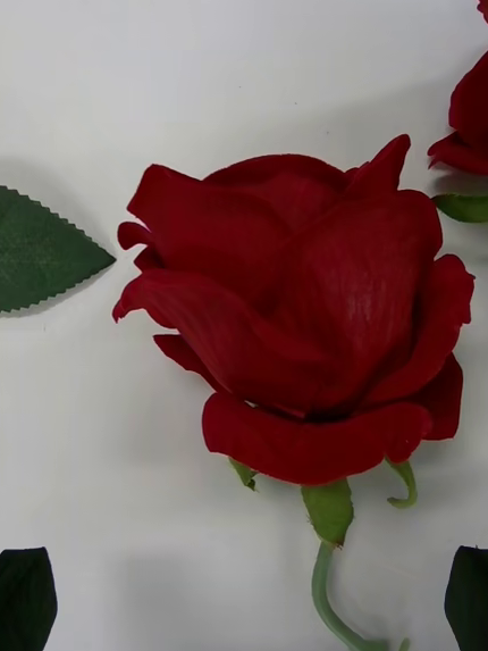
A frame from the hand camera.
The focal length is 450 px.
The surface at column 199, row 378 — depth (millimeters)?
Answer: 149 millimeters
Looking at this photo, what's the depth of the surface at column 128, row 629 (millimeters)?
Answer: 139 millimeters
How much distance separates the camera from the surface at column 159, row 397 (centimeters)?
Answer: 14.9 centimeters
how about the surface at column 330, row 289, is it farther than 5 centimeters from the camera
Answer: yes
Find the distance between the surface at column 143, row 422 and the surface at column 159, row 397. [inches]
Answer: 0.4 inches
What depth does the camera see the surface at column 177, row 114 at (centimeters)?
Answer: 16.2 centimeters
